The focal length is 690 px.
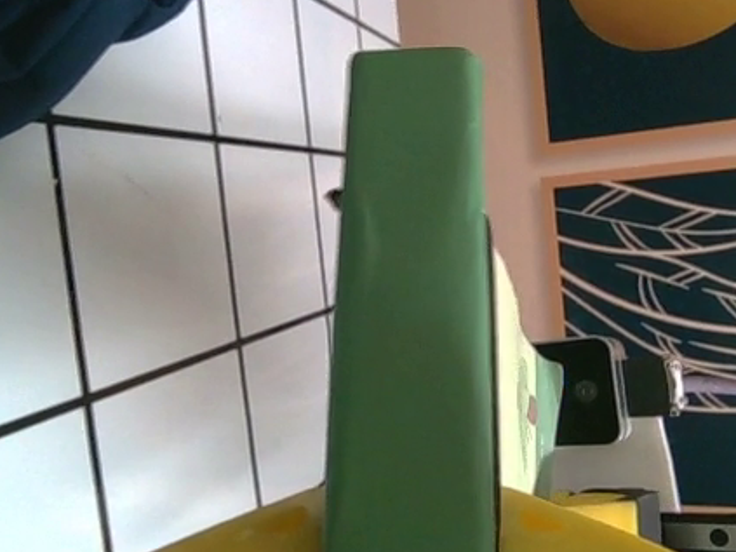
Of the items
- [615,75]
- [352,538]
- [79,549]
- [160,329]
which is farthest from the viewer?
[615,75]

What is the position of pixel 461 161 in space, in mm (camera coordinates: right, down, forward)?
(11, -13, 77)

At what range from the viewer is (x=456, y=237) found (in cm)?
7.4

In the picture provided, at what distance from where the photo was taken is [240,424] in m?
0.34

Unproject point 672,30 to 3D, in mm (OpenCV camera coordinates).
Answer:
(269, -217, 595)

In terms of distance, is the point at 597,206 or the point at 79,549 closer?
the point at 79,549

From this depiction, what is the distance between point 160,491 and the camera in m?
0.28

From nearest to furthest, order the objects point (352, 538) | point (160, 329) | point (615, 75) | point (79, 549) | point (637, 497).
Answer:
1. point (352, 538)
2. point (637, 497)
3. point (79, 549)
4. point (160, 329)
5. point (615, 75)

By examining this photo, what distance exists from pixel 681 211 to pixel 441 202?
0.60 meters

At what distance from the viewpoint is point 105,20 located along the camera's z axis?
0.20m

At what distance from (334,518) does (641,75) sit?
631 millimetres

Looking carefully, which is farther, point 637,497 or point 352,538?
point 637,497

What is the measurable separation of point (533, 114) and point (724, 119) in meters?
0.17

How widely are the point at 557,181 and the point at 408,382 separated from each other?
0.61 meters

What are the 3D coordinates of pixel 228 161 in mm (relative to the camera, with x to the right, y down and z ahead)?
(-69, -57, 344)

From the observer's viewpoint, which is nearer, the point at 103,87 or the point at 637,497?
the point at 637,497

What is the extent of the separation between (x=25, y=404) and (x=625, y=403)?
0.21 m

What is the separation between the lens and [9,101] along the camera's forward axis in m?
0.18

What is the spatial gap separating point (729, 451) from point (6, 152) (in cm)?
62.7

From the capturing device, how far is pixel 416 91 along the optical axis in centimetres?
8.0

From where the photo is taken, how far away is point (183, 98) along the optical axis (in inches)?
12.33

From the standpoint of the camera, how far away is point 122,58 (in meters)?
0.28

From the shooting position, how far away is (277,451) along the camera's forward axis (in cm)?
36.9
